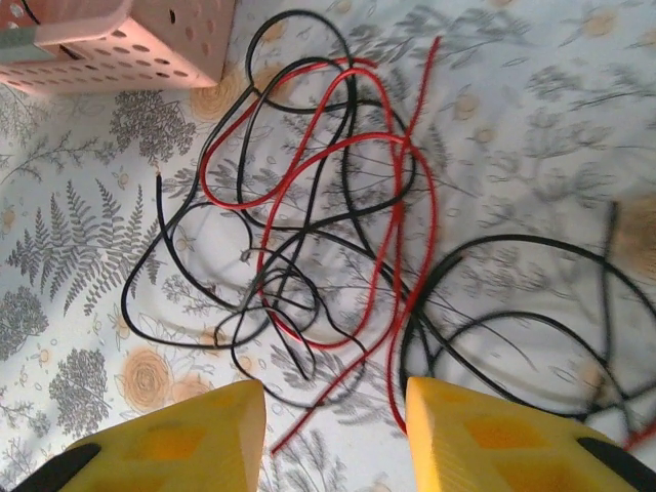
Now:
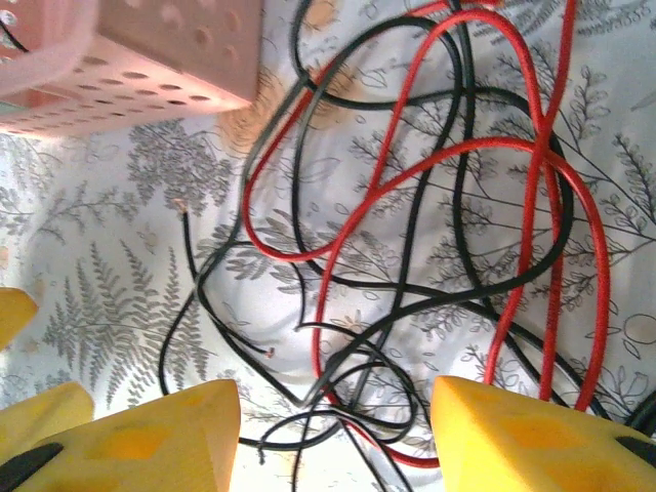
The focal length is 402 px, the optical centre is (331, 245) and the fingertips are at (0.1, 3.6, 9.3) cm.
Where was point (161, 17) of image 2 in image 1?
[166, 13]
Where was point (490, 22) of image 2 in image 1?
[369, 77]
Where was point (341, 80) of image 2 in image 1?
[278, 93]
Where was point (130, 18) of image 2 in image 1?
[147, 10]
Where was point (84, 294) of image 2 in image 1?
[54, 222]
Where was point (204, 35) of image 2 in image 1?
[191, 31]
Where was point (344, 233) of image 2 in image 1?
[273, 193]
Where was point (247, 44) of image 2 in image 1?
[219, 44]
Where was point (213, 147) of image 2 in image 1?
[184, 113]
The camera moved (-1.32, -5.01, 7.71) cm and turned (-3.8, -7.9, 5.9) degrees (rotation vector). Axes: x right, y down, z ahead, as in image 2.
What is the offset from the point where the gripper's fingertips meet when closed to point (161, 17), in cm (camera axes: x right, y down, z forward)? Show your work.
Match in image 1: (166, 13)
Lens distortion: small
Corrected for the turn = (166, 13) rotated by (3.8, 7.9, -5.9) degrees = (199, 4)
Shift in x = 199 - 161 = 38 px
Pixels from centre = 199 - 331 = -132 px
Depth = (focal length * move right - pixels from centre * move ahead) / shift = (402 * (-1.32) - (-132) * 7.71) / 38 = (-530.64 - (-1017.72)) / 38 = 487.08 / 38 = 12.8 cm
Right of the camera = (x - centre x) * depth / focal length = (161 - 331) * 12.8 / 402 = -5.4 cm
Down from the camera = (y - centre y) * depth / focal length = (17 - 245) * 12.8 / 402 = -7.3 cm
Offset = (right, down, depth) - fingertips = (-5.4, -7.3, 12.8) - (0.1, 3.6, 9.3) = (-5.5, -10.9, 3.5) cm
Between the fingers? no
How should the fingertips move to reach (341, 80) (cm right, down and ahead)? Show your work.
Match in image 1: (278, 93)
Lens distortion: small
Corrected for the turn = (278, 93) rotated by (3.8, 7.9, -5.9) degrees = (316, 67)
Shift in x = 316 - 341 = -25 px
Pixels from centre = 316 - 331 = -15 px
Depth = (focal length * move right - pixels from centre * move ahead) / shift = (402 * (-1.32) - (-15) * 7.71) / (-25) = (-530.64 - (-115.65)) / (-25) = -414.99 / (-25) = 16.6 cm
Right of the camera = (x - centre x) * depth / focal length = (341 - 331) * 16.6 / 402 = 0.4 cm
Down from the camera = (y - centre y) * depth / focal length = (80 - 245) * 16.6 / 402 = -6.8 cm
Offset = (right, down, depth) - fingertips = (0.4, -6.8, 16.6) - (0.1, 3.6, 9.3) = (0.3, -10.4, 7.3) cm
Between the fingers? no
